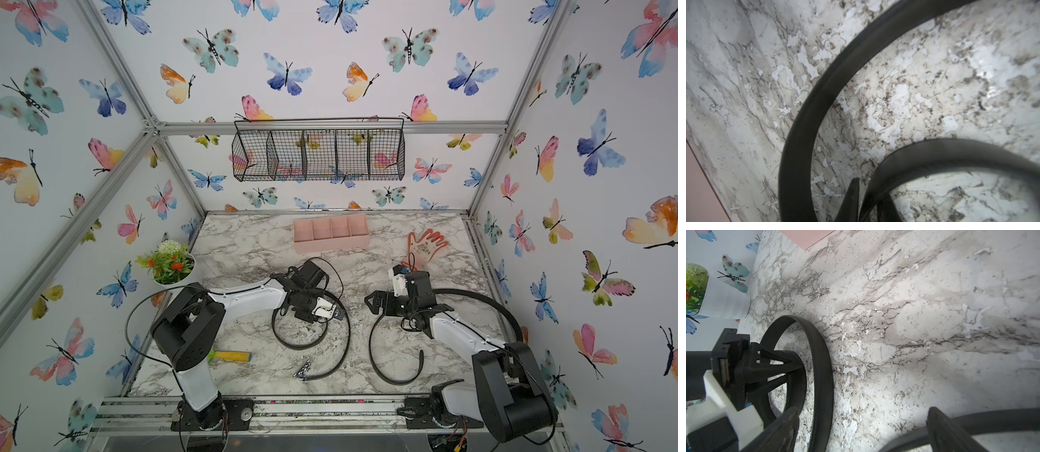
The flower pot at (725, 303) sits 43.3 cm from the camera.
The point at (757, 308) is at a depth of 45.5 cm.
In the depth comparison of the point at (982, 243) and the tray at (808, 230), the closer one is the point at (982, 243).
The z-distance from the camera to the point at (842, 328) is 21.6 cm.
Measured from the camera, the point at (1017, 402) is 10.5 cm away.
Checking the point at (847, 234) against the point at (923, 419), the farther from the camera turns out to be the point at (847, 234).
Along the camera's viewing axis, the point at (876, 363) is 17.4 cm out.
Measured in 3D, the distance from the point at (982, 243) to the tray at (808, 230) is 29.5 cm.
